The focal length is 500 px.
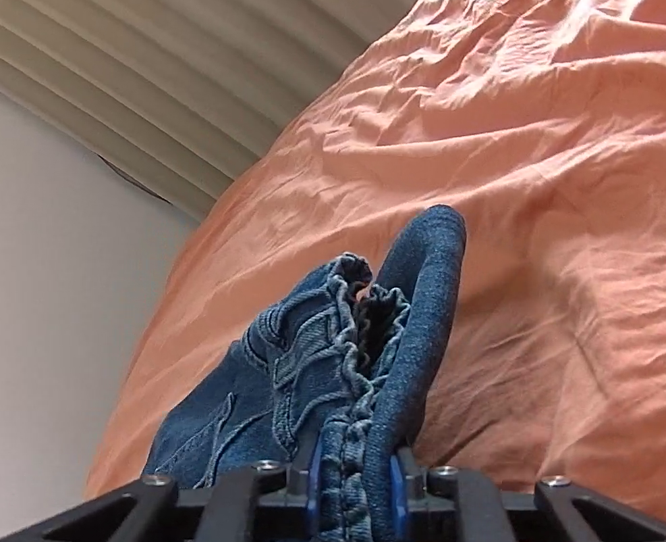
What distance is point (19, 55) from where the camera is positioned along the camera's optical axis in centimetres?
159.0

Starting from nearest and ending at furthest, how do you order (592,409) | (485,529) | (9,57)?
(485,529) → (592,409) → (9,57)

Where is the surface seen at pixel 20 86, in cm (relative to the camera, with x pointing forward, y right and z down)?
(167.6, -127.5, -78.8)

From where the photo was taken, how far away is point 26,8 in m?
1.469

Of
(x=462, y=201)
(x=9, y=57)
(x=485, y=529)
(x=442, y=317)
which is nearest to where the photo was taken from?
(x=485, y=529)

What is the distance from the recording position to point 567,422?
0.565 feet

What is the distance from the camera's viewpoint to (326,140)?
677 millimetres

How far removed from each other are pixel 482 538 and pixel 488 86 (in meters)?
0.370

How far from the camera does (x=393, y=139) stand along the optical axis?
1.669ft

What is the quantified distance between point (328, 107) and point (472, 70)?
0.426 metres

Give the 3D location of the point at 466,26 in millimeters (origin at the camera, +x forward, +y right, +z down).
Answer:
(562, 161, -310)

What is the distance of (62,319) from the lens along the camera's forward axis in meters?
1.432

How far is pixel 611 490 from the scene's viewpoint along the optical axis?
0.139m

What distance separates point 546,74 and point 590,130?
73 millimetres

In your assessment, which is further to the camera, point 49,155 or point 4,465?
point 49,155

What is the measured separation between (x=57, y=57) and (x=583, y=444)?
2036 millimetres

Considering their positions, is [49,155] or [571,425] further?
[49,155]

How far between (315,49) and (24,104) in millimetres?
1229

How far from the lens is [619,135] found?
0.748 feet

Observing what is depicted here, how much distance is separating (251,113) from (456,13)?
1156mm

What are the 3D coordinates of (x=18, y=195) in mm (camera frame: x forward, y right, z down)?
(1546, -1128, -298)

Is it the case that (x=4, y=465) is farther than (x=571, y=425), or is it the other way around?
(x=4, y=465)

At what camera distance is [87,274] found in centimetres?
158.4
